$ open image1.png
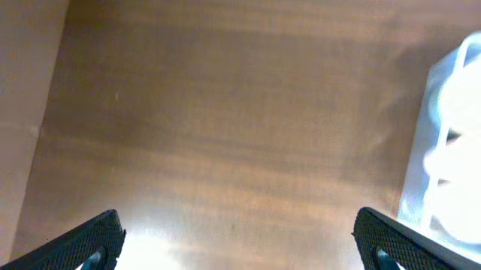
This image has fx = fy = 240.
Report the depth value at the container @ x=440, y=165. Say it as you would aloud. thirty-five centimetres
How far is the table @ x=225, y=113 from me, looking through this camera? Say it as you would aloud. forty-nine centimetres
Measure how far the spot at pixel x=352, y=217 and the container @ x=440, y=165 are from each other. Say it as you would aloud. seventeen centimetres
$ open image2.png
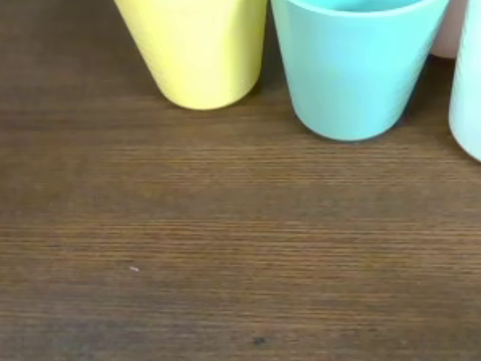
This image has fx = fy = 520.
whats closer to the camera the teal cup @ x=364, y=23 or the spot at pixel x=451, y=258 the teal cup @ x=364, y=23
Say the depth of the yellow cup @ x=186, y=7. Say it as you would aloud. twenty-two centimetres
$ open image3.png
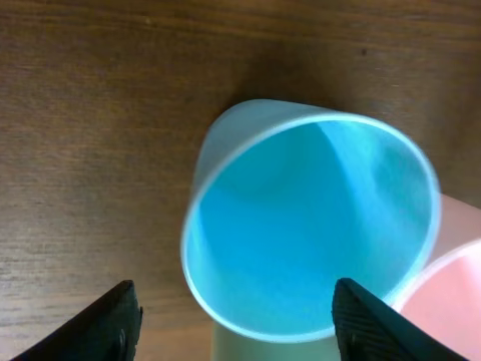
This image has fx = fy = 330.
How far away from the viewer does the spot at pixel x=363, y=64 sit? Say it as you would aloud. sixteen centimetres
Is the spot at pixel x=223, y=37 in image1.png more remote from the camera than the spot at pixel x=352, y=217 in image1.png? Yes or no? yes
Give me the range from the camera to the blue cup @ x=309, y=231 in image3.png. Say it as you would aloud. fifteen centimetres
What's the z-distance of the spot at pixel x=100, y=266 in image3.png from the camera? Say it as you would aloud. eighteen centimetres
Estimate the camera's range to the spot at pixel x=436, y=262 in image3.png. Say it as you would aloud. eleven centimetres
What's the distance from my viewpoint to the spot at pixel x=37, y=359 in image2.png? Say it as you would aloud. twenty-one centimetres
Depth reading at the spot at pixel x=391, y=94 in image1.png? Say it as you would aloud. forty-five centimetres
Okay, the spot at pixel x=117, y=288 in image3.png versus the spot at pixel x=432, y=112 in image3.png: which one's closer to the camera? the spot at pixel x=117, y=288 in image3.png
